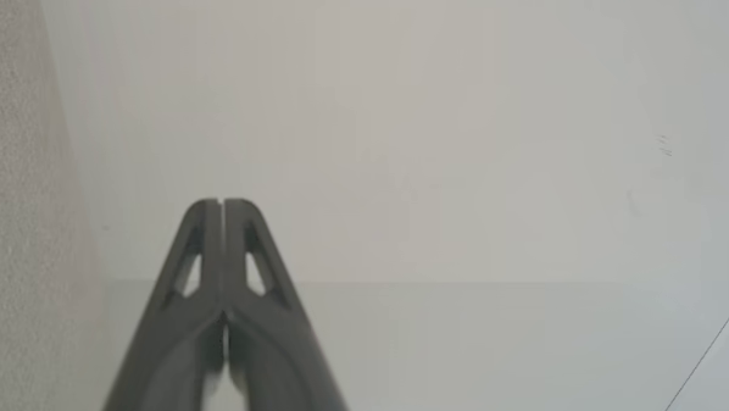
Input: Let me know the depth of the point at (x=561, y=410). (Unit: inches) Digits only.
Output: 39.0
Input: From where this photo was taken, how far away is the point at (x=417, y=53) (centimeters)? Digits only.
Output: 57.2
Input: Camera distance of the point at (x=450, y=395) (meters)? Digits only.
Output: 0.960
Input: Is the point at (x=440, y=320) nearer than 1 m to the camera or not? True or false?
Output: True.
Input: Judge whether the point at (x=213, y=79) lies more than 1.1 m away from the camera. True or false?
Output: False.
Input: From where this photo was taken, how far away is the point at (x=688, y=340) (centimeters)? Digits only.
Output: 88.5
